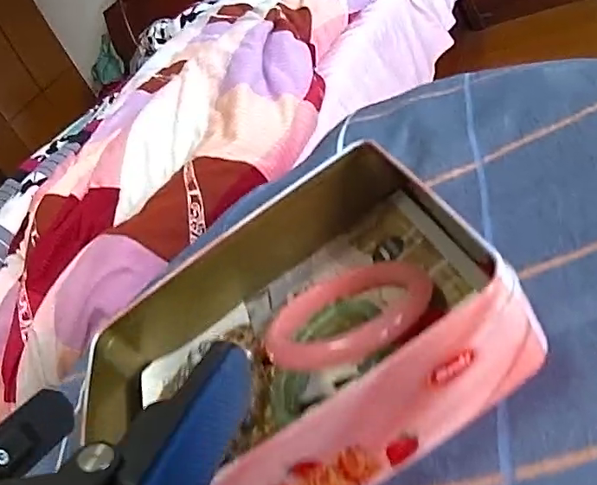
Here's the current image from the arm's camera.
Seen from the camera, point (303, 229) lies further off than point (91, 474) by about 0.223 meters.
Seen from the camera, point (407, 427) lies at a depth of 0.169 meters.
In camera coordinates, point (570, 413) has a depth of 0.152 meters.
Point (370, 342) lies at roughly 0.196 meters from the camera.
